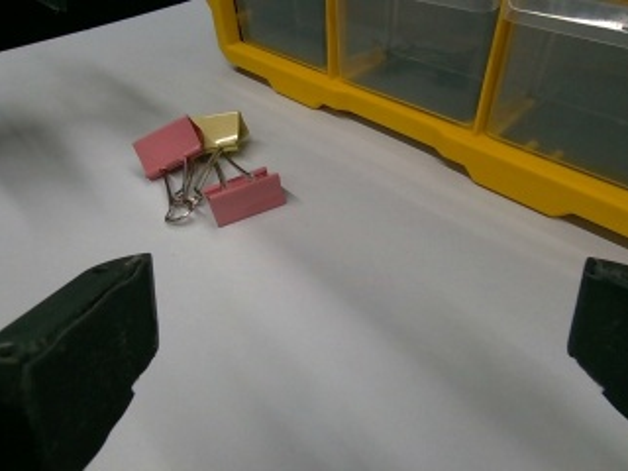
Question: For this image, determine the depth of the spot at (550, 336). Measure in cm.
Answer: About 18.0cm

Question: The spot at (440, 114) and the spot at (334, 269): which one is nearer to the camera?
Answer: The spot at (334, 269)

Question: At what distance from the camera does the spot at (528, 395) appear in cm?
Answer: About 16.4cm

Question: How far off is the spot at (434, 291) from whoever took this picture in cm?
Answer: About 20.2cm

Question: Estimate the camera's range to the spot at (542, 289). Measure in cm.
Answer: About 19.8cm

